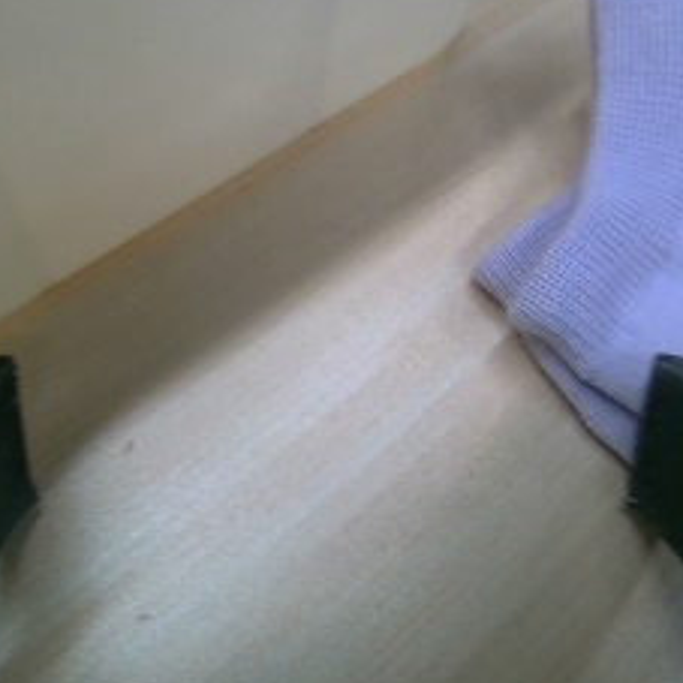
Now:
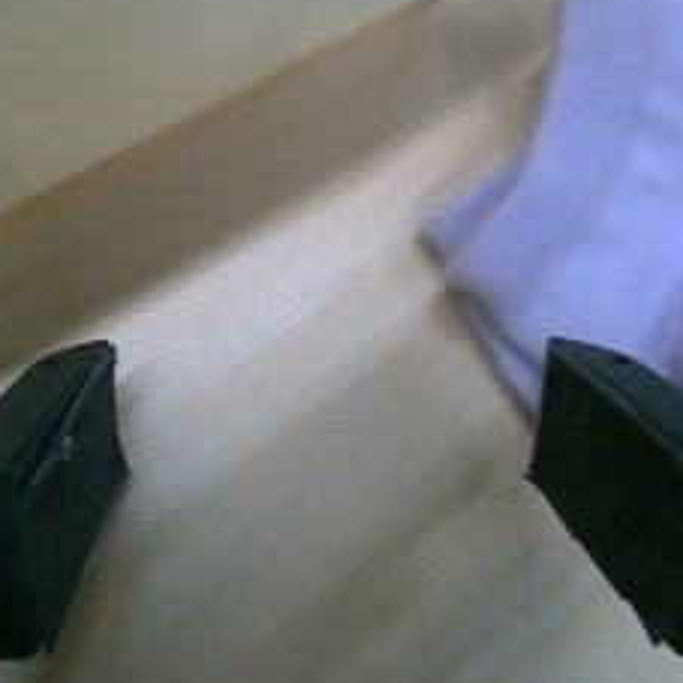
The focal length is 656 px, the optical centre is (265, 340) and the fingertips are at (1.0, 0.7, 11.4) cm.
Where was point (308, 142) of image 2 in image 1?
[344, 202]
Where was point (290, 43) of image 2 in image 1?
[316, 104]
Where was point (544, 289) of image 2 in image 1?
[625, 322]
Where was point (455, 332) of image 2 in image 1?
[532, 384]
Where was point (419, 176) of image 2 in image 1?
[468, 223]
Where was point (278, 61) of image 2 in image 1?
[305, 124]
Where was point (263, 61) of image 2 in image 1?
[289, 124]
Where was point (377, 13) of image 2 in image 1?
[402, 68]
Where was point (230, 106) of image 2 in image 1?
[259, 174]
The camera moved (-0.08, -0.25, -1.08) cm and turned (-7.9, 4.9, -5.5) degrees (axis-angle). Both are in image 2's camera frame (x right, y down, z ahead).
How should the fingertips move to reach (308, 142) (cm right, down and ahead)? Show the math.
Same point in image 1: (344, 202)
Lens distortion: small
With the camera's turn undone = (344, 202) rotated by (7.9, -4.9, 5.5) degrees = (307, 112)
Shift in y = 112 - 142 = -30 px
Pixels from centre = 112 - 340 = -228 px
Depth = (focal length * move down - pixels from centre * move ahead) / shift = (656 * (-0.25) - (-228) * (-1.08)) / (-30) = (-164 - 246.24) / (-30) = -410.24 / (-30) = 13.7 cm
Right of the camera = (x - centre x) * depth / focal length = (308 - 265) * 13.7 / 656 = 0.9 cm
Down from the camera = (y - centre y) * depth / focal length = (142 - 340) * 13.7 / 656 = -4.1 cm
Offset = (right, down, depth) - fingertips = (0.9, -4.1, 13.7) - (1.0, 0.7, 11.4) = (-0.1, -4.8, 2.3) cm
Between the fingers? no
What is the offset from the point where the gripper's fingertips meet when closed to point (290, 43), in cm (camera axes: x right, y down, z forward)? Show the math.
Same point in image 1: (316, 104)
Lens distortion: small
With the camera's turn undone = (316, 104) rotated by (7.9, -4.9, 5.5) degrees = (289, 1)
Shift in y = 1 - 43 = -42 px
Pixels from centre = 1 - 340 = -339 px
Depth = (focal length * move down - pixels from centre * move ahead) / shift = (656 * (-0.25) - (-339) * (-1.08)) / (-42) = (-164 - 366.12) / (-42) = -530.12 / (-42) = 12.6 cm
Right of the camera = (x - centre x) * depth / focal length = (290 - 265) * 12.6 / 656 = 0.5 cm
Down from the camera = (y - centre y) * depth / focal length = (43 - 340) * 12.6 / 656 = -5.7 cm
Offset = (right, down, depth) - fingertips = (0.5, -5.7, 12.6) - (1.0, 0.7, 11.4) = (-0.5, -6.4, 1.2) cm
Between the fingers? no
